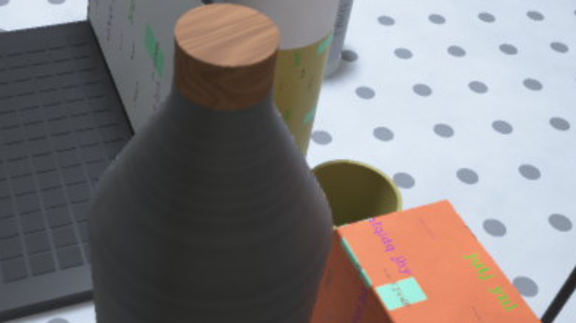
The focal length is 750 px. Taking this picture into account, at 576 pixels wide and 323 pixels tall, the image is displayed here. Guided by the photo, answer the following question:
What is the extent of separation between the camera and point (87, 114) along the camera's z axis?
61.6 centimetres

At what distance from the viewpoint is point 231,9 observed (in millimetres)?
222

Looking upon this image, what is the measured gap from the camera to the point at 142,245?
23.5cm

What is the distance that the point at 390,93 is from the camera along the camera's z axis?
705 mm

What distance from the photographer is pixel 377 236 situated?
0.363m

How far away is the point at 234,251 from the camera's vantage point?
23.2 centimetres
